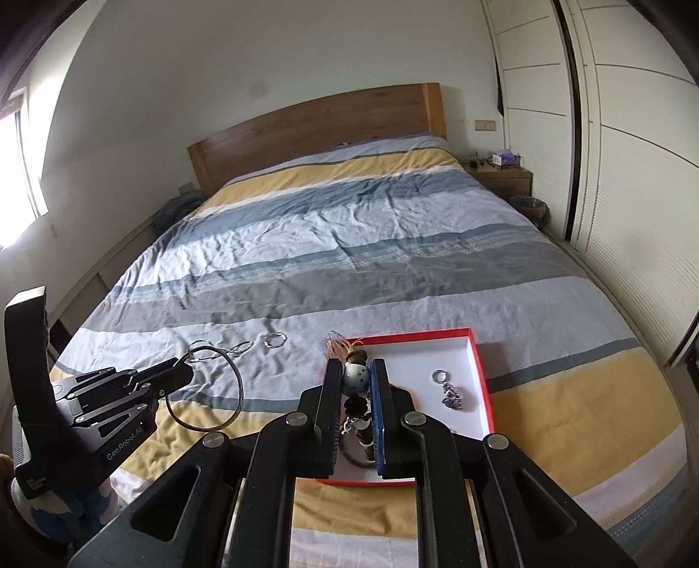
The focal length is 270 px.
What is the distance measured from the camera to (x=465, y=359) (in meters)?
0.363

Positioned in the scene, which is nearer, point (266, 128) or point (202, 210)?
point (202, 210)

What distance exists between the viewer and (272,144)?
159.0cm

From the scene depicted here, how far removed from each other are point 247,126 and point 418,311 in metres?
1.835

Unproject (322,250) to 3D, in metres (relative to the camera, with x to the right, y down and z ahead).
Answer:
(-0.090, -0.127, 0.711)

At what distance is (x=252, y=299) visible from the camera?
59.0 cm

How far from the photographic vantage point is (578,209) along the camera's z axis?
3.284 feet

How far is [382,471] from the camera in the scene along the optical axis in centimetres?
6.1

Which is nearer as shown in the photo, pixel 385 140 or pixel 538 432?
pixel 538 432

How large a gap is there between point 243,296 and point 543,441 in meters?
0.646

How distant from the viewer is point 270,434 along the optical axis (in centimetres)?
6.3

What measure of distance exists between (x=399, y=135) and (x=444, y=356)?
1.633 meters

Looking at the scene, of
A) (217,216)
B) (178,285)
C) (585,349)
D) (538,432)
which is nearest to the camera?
(538,432)

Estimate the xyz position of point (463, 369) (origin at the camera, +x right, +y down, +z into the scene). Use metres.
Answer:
(0.152, 0.102, 0.350)

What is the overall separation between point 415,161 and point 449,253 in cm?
91.8

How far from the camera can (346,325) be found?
1.512ft

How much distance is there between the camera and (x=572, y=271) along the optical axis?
44.5 centimetres
